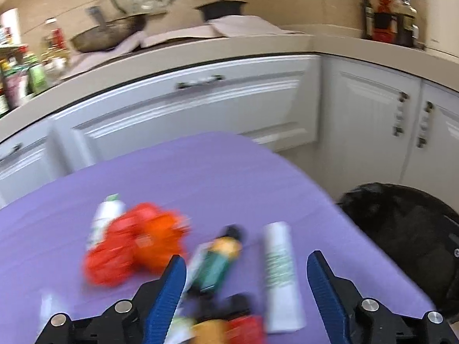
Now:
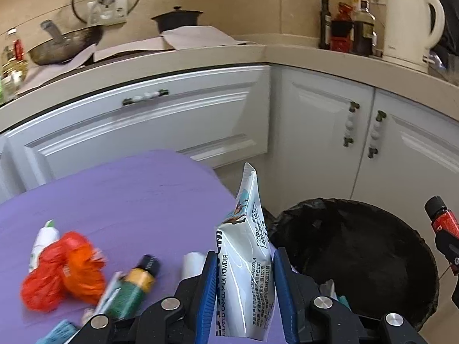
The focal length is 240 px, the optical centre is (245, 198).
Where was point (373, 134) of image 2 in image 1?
[421, 125]
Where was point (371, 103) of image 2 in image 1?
[419, 94]
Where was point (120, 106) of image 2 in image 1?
[173, 90]
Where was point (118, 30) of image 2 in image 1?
[160, 20]
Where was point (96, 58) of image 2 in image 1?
[145, 44]
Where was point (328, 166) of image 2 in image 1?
[377, 156]
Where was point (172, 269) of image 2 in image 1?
[255, 239]
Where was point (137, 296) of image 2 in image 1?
[222, 266]
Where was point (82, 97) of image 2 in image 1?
[133, 82]
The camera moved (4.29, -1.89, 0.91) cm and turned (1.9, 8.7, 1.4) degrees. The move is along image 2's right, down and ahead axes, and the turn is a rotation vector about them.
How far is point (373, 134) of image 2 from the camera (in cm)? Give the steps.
In image 1: (421, 125)
Lens distortion: too large to triangulate
Estimated depth ≈ 46.7 cm
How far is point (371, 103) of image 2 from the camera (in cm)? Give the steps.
In image 1: (419, 94)
Lens distortion: too large to triangulate
Estimated depth ≈ 46.3 cm
